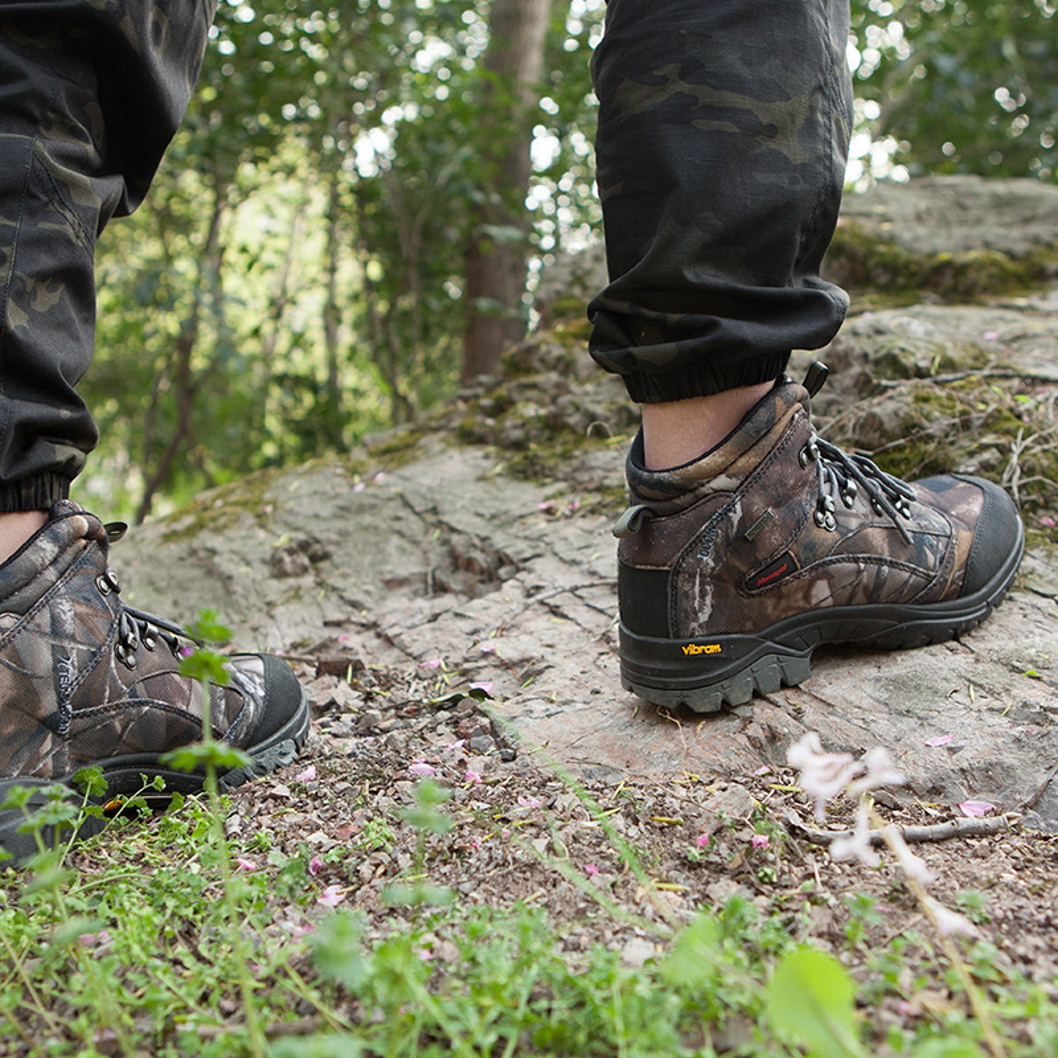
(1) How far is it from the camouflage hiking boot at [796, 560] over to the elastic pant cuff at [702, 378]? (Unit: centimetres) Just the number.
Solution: 15.7
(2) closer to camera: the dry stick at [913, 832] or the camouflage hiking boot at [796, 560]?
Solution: dry stick
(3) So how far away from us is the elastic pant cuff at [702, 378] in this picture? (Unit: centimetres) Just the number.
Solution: 90.3
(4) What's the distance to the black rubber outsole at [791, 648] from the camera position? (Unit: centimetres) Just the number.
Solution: 96.5
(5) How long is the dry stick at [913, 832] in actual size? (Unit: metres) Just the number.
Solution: 0.129
